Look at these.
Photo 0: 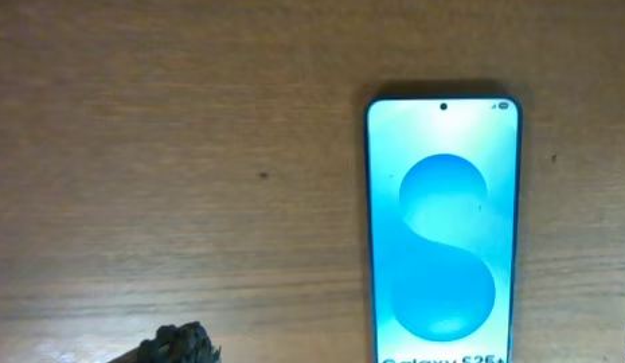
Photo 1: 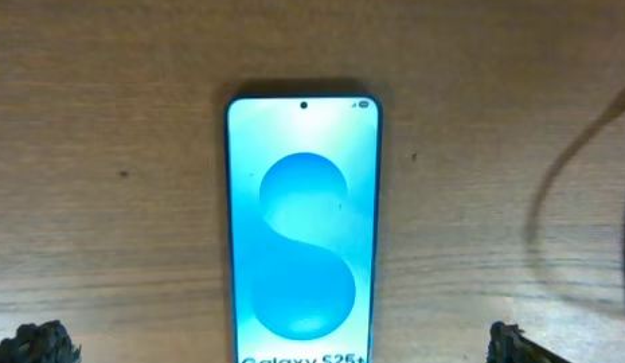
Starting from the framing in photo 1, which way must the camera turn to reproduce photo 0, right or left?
left
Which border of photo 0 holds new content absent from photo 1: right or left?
left
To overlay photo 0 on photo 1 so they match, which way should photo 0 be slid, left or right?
left
